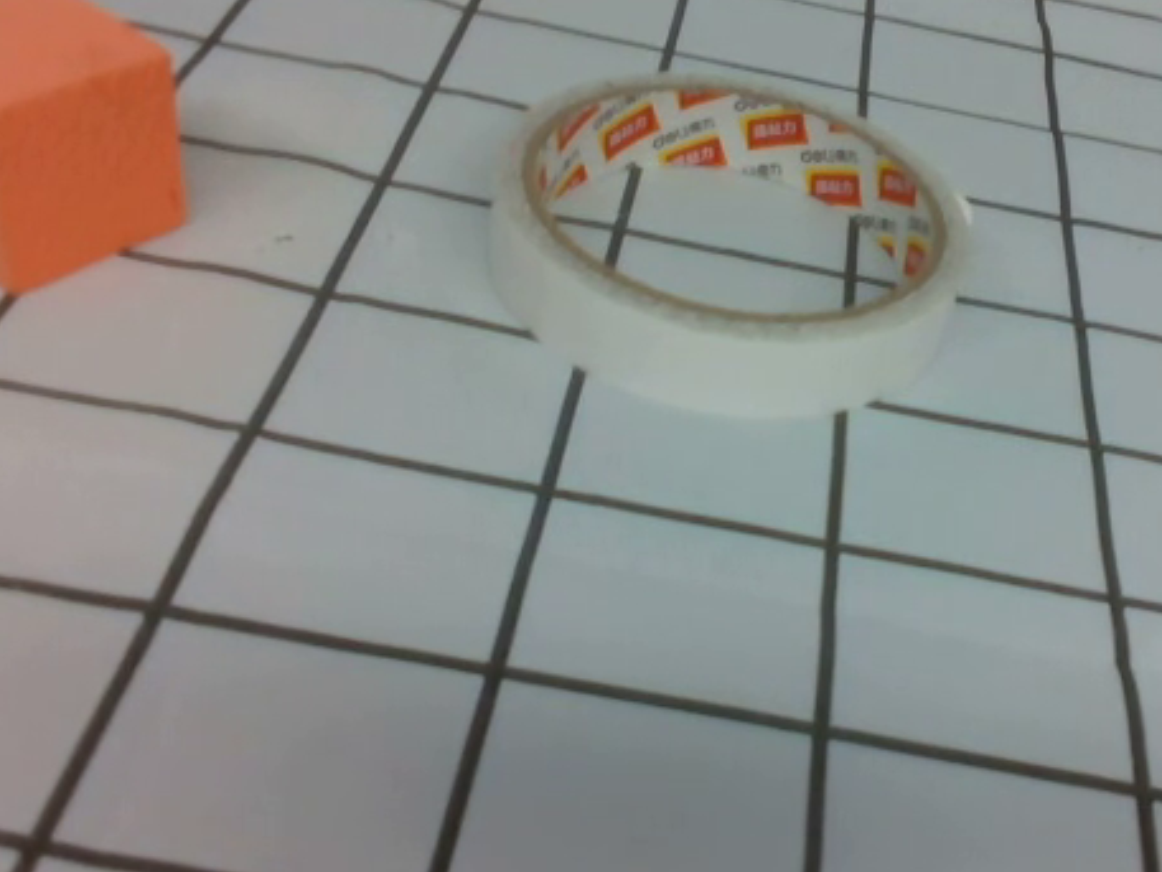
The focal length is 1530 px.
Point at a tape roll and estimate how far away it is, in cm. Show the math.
Location: (680, 352)
Endpoints: (497, 182), (950, 307)
Apparent span = sqrt((950 - 497)^2 + (307 - 182)^2) = 470 px
Physical span ≈ 9.5 cm
Depth = focal length * physical span / apparent span = 1530 * 9.5 / 470 = 30.9 cm
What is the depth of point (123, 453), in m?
0.261
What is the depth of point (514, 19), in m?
0.401
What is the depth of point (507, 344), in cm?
30.2
